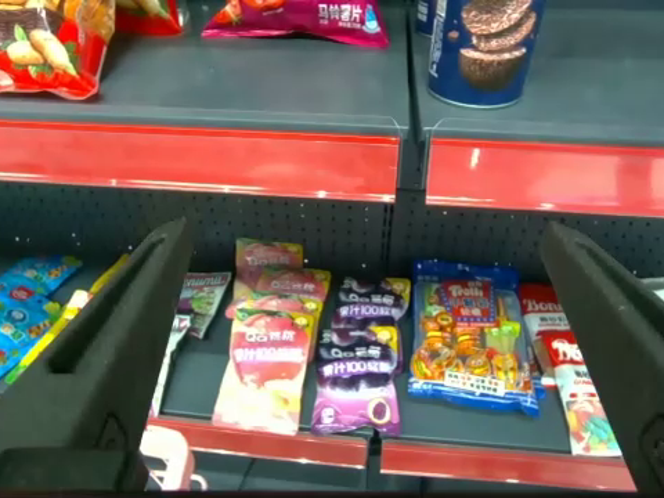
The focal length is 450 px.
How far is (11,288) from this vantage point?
2.416 feet

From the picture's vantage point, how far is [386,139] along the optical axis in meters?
0.27

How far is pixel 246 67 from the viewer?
36.2 centimetres

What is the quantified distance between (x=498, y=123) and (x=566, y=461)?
457mm

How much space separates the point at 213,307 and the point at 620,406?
0.66 meters

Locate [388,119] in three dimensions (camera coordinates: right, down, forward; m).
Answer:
(0.035, -0.080, 0.283)

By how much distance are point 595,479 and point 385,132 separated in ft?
1.71

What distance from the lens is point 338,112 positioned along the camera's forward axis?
0.29 m

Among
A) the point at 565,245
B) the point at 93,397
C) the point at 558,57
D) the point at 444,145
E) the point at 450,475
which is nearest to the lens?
the point at 93,397

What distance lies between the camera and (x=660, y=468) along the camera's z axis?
3.19 inches

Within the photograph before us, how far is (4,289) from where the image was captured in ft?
2.41

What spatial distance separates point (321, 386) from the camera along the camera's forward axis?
0.59 m

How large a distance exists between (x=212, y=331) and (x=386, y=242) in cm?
30.3

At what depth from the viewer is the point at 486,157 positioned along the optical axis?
26.5cm

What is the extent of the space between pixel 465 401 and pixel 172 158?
18.20 inches

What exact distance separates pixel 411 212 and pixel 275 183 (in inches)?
16.57

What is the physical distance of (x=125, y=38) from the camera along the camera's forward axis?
1.394 feet

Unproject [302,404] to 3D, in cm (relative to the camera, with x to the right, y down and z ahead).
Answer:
(-3.8, 20.4, 58.5)

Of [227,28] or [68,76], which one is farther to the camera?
[227,28]

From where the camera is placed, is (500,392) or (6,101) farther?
(500,392)

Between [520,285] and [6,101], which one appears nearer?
[6,101]

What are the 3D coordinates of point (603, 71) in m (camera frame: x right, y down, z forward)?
(0.202, -0.132, 0.333)

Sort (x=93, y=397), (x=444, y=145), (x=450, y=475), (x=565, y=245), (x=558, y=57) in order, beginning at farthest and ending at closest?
(x=450, y=475) → (x=558, y=57) → (x=444, y=145) → (x=565, y=245) → (x=93, y=397)
